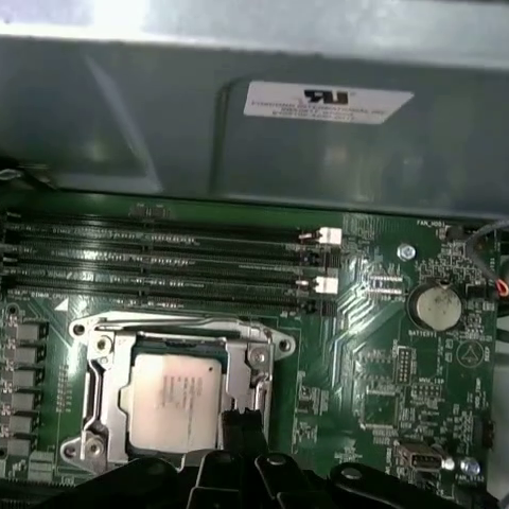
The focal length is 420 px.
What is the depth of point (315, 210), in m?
0.189
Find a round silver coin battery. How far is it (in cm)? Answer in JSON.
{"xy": [438, 306], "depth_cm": 18.3}
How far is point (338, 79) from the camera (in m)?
0.072
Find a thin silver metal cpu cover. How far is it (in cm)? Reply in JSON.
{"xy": [175, 396], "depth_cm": 18.2}
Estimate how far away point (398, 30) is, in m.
0.064
